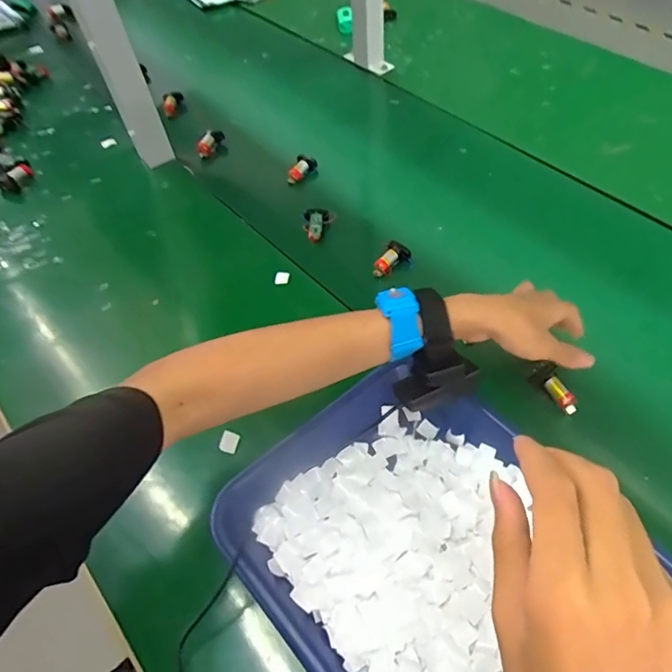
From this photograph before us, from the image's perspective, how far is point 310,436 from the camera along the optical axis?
18.80 inches

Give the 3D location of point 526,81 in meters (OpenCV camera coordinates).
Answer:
(0.332, -0.443, 0.857)

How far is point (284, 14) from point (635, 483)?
1.06 metres

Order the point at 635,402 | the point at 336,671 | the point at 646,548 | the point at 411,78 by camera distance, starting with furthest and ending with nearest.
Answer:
1. the point at 411,78
2. the point at 635,402
3. the point at 336,671
4. the point at 646,548

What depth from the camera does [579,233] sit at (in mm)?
649

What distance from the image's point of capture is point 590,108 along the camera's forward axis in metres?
0.81

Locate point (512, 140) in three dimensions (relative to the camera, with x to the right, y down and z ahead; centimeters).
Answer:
(28.1, -30.9, 78.4)

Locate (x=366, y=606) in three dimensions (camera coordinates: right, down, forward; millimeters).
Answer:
(24, 203, 396)

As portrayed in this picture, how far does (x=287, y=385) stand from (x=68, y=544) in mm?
172

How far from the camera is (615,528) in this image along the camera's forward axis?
0.20 meters

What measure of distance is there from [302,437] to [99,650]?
8.80 inches

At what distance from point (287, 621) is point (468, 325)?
25.8cm

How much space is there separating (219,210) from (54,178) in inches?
10.13

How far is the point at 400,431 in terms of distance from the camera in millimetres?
496

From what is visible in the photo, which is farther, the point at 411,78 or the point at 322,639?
the point at 411,78

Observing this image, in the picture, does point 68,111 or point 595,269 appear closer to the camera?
point 595,269

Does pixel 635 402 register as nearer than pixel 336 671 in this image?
No

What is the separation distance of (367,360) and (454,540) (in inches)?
6.57

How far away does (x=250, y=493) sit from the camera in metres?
0.45

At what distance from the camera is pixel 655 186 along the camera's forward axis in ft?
2.31

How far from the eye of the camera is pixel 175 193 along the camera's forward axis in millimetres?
746

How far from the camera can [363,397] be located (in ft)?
1.63

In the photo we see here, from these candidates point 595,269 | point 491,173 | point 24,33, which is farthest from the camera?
point 24,33
